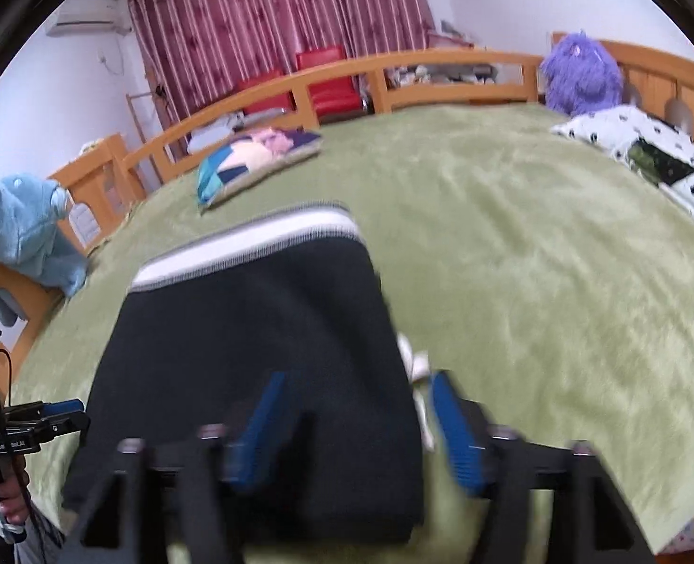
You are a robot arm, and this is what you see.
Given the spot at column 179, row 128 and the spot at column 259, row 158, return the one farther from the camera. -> Between the spot at column 179, row 128 and the spot at column 259, row 158, the greater distance from the camera belongs to the spot at column 179, row 128.
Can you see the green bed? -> Yes.
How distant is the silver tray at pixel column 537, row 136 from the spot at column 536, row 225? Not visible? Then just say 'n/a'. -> n/a
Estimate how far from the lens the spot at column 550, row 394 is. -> In this image, the depth of the spot at column 550, row 394 is roughly 15.3 cm.
